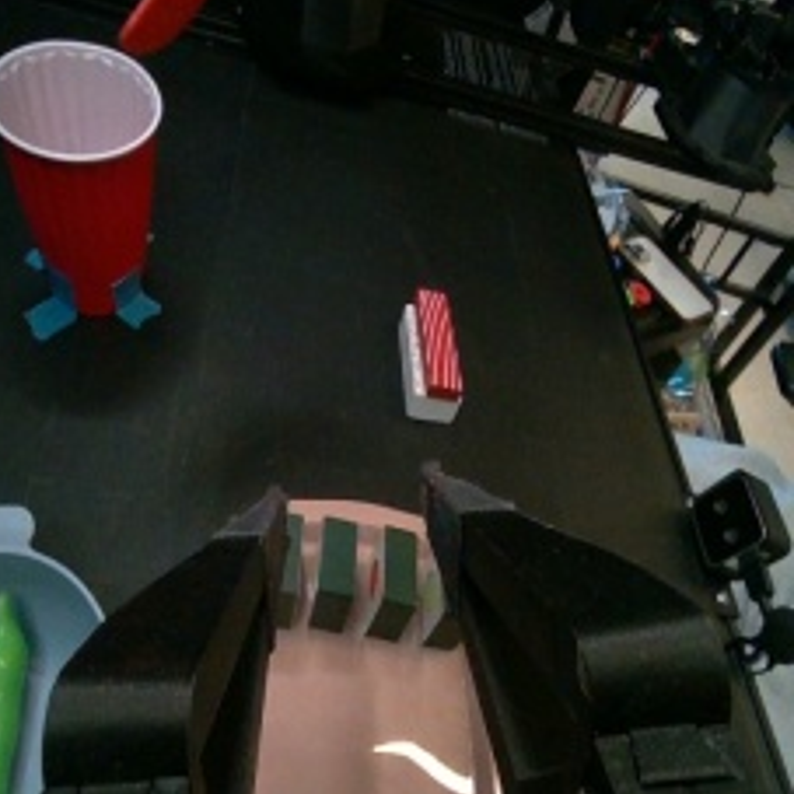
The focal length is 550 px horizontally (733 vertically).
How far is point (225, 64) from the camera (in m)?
0.594
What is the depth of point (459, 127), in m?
0.649
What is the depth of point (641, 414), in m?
0.490
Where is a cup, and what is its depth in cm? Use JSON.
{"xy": [78, 124], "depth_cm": 38.0}
